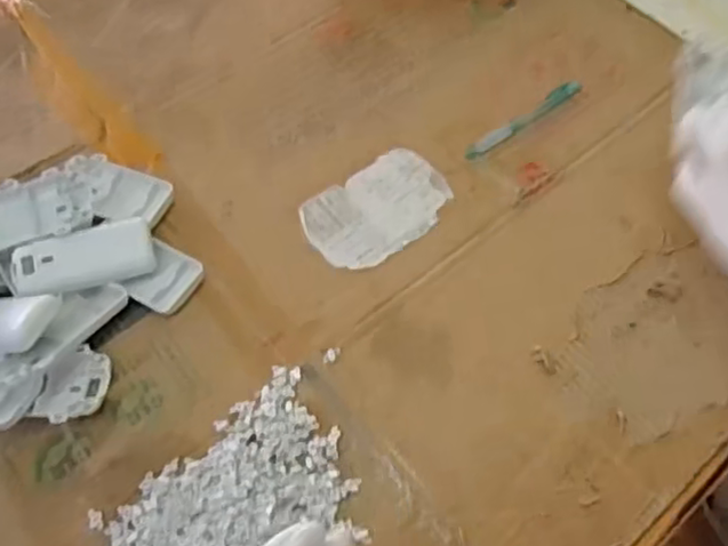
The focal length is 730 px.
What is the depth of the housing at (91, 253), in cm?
53.5
